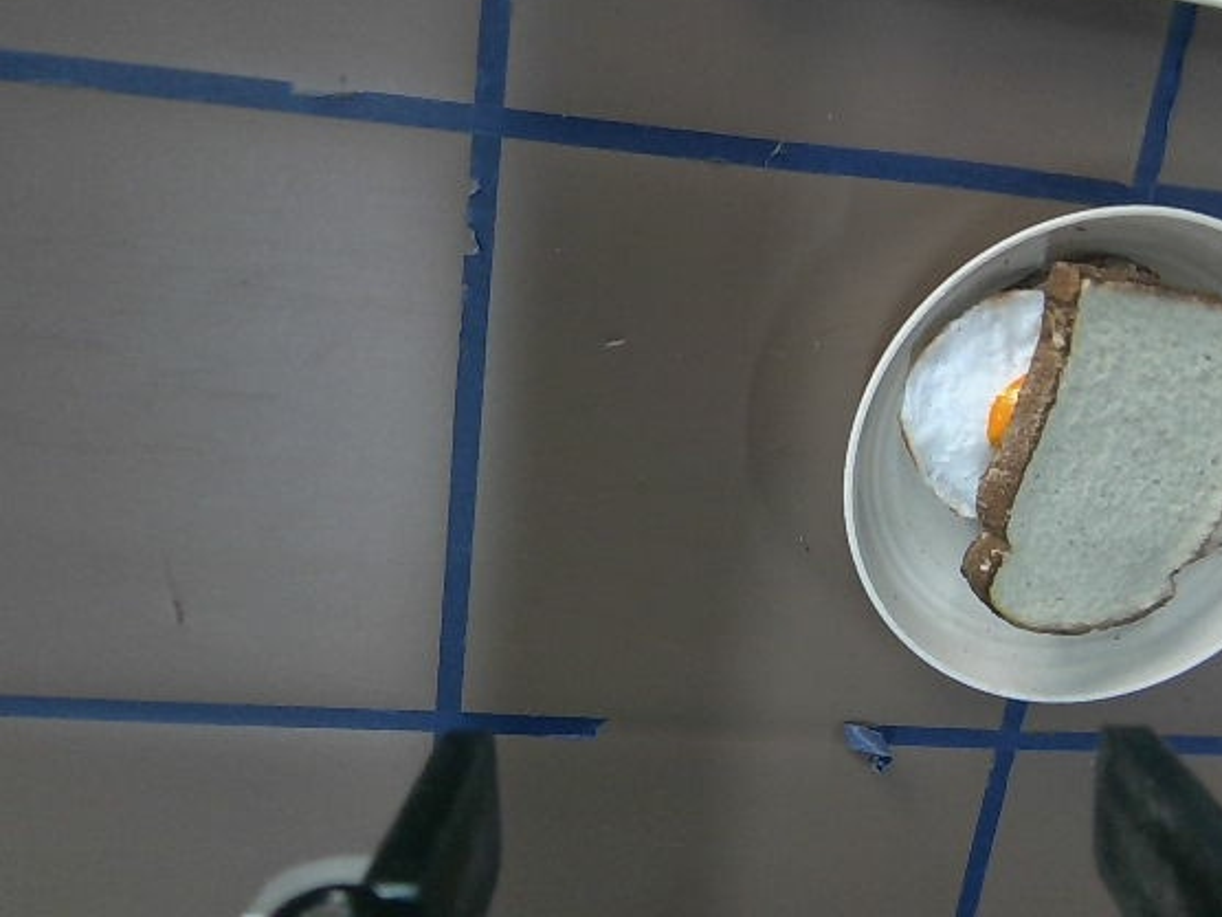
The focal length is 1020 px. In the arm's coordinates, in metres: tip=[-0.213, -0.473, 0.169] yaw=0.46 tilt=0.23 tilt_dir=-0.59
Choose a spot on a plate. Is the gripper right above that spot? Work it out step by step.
Plate: at (911, 542)
Going straight down, the gripper lands at: (681, 401)
Error right in the picture ≈ 0.080 m
Error up in the picture ≈ -0.057 m
Picture right, in the arm's axes = (cos(yaw), sin(yaw)) = (cos(0.46), sin(0.46)) = (0.896, 0.444)
Picture up, in the arm's axes = (-sin(yaw), cos(yaw)) = (-0.444, 0.896)
Move = error right · picture right + error up · picture up = 0.080 · (0.896, 0.444) + (-0.057) · (-0.444, 0.896) = (0.097, -0.016) m
Target = tip + move = (-0.213, -0.473) + (0.097, -0.016) = (-0.116, -0.489) m
Length of the move = √(0.097² + (-0.016)²) = 0.098 m
Lined up (within 0.02 m)? 0.098 ≥ 0.02, so no
